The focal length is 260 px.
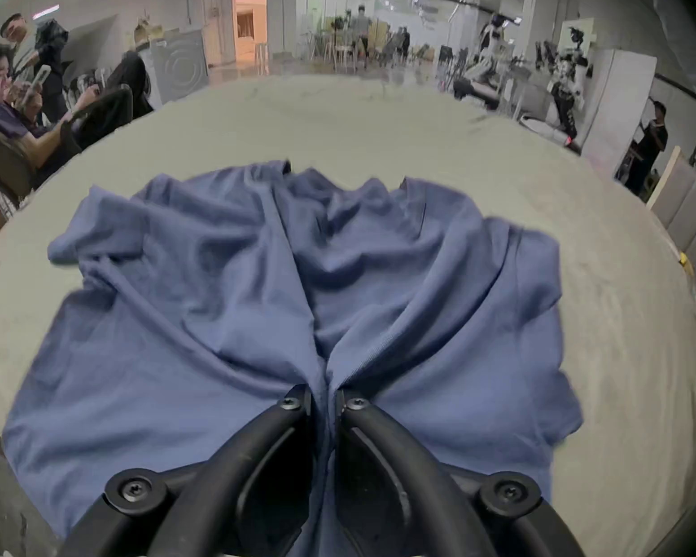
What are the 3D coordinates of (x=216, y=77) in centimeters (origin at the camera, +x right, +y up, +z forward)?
(-247.5, 396.8, 351.0)

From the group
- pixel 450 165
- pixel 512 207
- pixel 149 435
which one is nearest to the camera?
pixel 149 435

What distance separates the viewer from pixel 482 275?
18.3 cm

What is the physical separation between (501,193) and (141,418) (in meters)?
0.49

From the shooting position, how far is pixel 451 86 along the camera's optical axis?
2.90 meters

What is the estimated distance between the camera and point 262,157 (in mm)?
323

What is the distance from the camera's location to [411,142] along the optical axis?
406mm

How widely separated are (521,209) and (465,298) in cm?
26.3

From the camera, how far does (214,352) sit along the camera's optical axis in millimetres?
148

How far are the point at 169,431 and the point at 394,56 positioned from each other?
22.526ft

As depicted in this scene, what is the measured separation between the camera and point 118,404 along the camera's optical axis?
0.12 meters

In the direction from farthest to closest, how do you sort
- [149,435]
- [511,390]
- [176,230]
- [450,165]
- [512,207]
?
[450,165], [512,207], [176,230], [511,390], [149,435]

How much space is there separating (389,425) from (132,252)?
0.25 meters

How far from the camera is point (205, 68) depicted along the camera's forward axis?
156.5 centimetres

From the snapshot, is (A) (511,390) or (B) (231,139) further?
(B) (231,139)

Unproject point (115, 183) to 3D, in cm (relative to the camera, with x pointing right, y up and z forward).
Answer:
(-37.5, 15.8, 27.8)

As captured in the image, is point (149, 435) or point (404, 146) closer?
point (149, 435)

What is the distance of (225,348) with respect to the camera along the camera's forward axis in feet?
0.48

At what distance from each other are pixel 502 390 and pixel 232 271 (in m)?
0.21

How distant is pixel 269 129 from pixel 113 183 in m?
0.29

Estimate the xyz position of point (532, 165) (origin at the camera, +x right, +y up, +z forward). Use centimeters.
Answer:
(45.5, 26.8, 48.0)

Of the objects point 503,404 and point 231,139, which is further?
point 231,139

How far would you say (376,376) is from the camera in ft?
0.46
